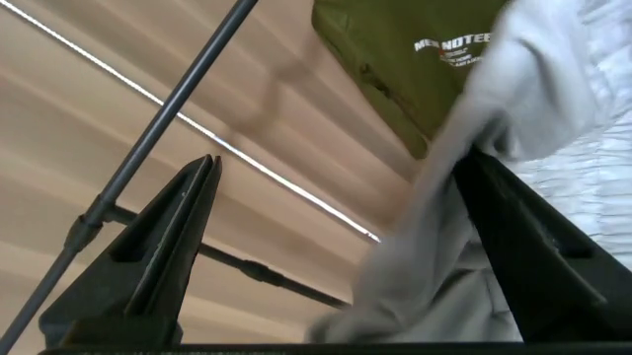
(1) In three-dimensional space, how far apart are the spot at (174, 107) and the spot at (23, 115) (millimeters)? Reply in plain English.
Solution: Measured in 3D, the distance from the spot at (174, 107) to the spot at (23, 115) is 358 mm.
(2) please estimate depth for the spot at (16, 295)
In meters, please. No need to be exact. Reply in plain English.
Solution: The distance between the lens and the spot at (16, 295) is 0.71 m.
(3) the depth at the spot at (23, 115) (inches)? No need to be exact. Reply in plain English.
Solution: The camera is separated from the spot at (23, 115) by 23 in.
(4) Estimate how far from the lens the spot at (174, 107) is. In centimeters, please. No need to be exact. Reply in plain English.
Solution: Along the camera's viewing axis, the spot at (174, 107) is 45 cm out.
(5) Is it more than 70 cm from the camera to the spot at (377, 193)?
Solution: Yes
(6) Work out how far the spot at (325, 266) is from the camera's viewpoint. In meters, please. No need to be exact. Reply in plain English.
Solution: The spot at (325, 266) lies at roughly 1.10 m from the camera.
